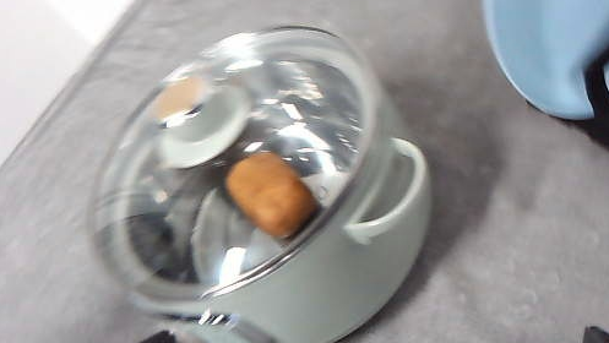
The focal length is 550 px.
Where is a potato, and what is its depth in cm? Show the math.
Position in the image: (271, 192)
Opposite edges: (246, 216), (296, 172)
Size in the image = sqrt((296 - 246)^2 + (216 - 172)^2) = 67 px
True size: about 5.2 cm
Depth = focal length * true size / size in the image = 550 * 5.2 / 67 = 42.7 cm
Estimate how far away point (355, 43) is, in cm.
63.5
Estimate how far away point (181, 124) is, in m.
0.358
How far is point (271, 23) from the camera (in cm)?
72.2
